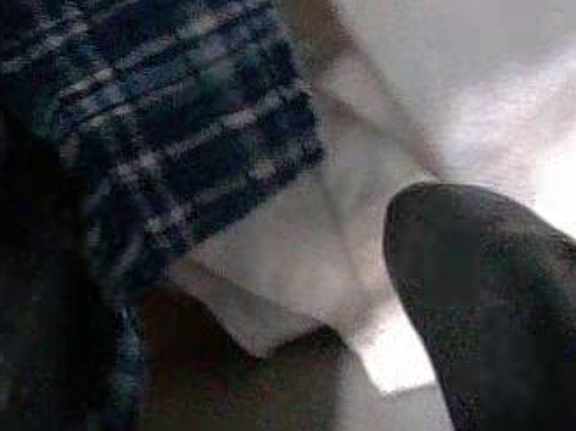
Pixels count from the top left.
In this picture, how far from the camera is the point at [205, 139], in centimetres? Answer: The point at [205, 139] lies at roughly 8.0 centimetres from the camera.
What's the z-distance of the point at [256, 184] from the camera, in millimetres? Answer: Along the camera's viewing axis, the point at [256, 184] is 82 millimetres out.
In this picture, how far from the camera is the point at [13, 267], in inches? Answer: Seen from the camera, the point at [13, 267] lies at a depth of 2.6 inches.
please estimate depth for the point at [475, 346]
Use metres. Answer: In this image, the depth of the point at [475, 346] is roughly 0.080 metres.
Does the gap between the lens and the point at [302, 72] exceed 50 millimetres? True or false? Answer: True.
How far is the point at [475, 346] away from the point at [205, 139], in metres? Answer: distance from the point at [475, 346] to the point at [205, 139] is roughly 0.037 metres
